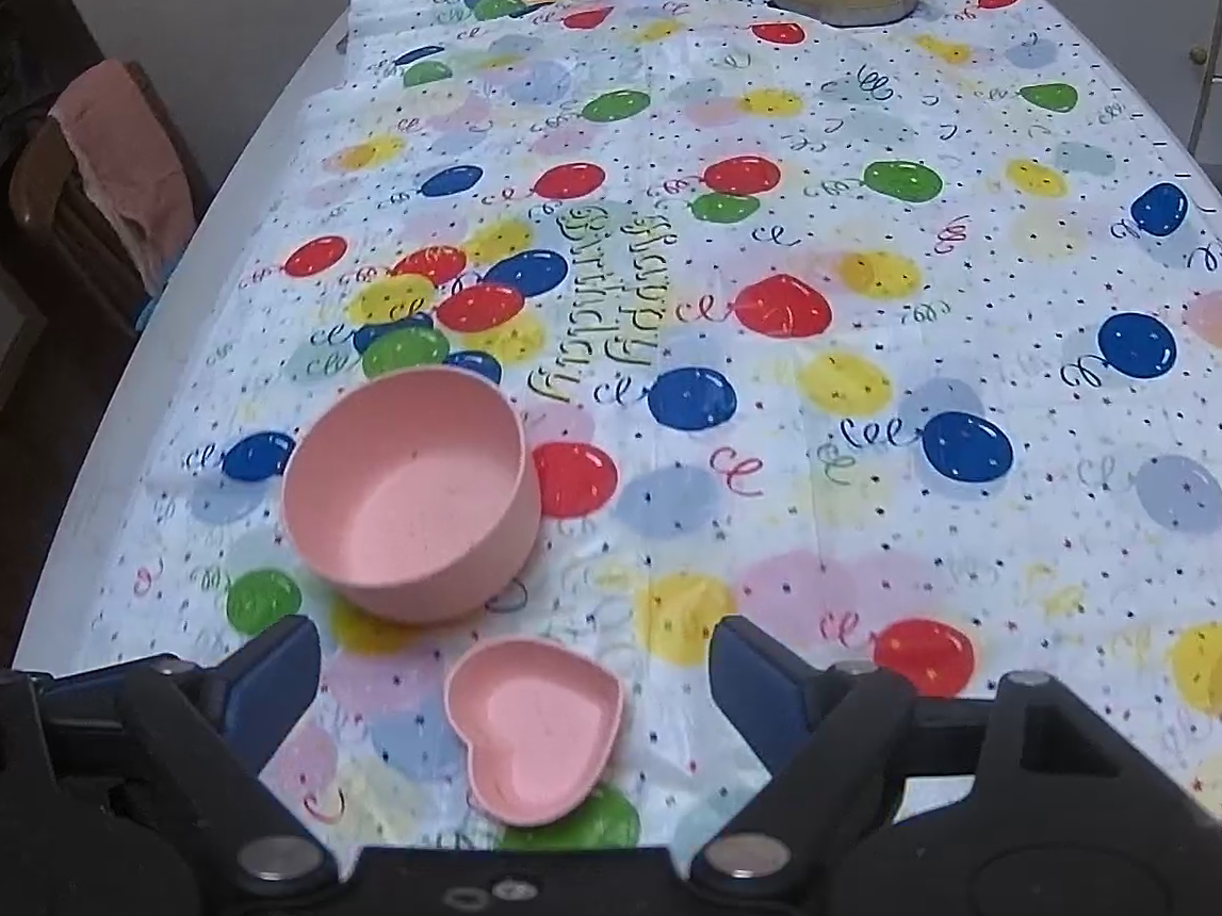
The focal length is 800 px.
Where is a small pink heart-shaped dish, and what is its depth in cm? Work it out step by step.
Position in the image: (534, 726)
Opposite edges: (465, 748), (625, 701)
Span in the image = √((625 - 465)² + (748 - 701)²) = 167 px
Physical span ≈ 6.3 cm
Distance from the camera = focal length · physical span / span in the image = 800 · 6.3 / 167 = 30.2 cm
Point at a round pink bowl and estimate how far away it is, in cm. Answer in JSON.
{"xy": [418, 507], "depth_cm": 37.4}
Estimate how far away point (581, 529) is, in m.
0.350
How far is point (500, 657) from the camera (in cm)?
30.6
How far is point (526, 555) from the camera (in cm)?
33.4
